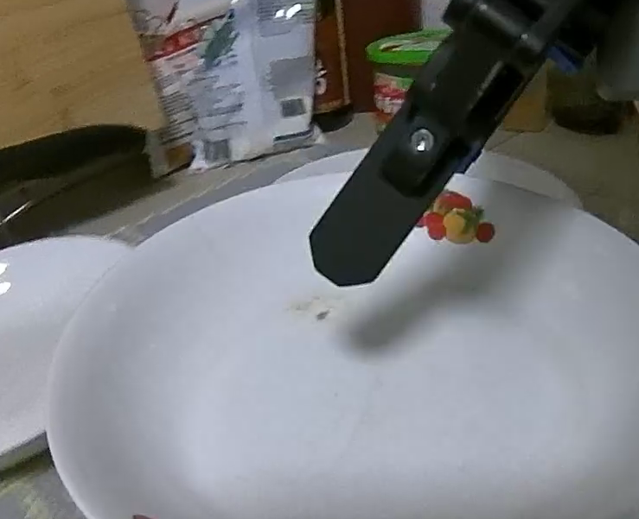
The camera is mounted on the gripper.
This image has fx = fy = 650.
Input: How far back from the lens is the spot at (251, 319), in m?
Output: 0.210 metres
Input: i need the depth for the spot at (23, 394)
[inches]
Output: 11.1 inches
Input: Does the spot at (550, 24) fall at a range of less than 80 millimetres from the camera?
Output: no
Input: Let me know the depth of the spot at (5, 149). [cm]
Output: 37.1 centimetres
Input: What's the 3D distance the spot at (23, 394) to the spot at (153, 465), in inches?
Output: 6.5 inches
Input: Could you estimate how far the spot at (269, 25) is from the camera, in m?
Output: 0.481 metres
